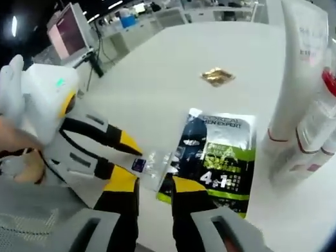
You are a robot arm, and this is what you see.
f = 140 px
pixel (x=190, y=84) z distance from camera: 30.3 cm.
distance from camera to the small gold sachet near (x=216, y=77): 29.3 cm.
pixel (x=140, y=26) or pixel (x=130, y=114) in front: Pixel (x=130, y=114).
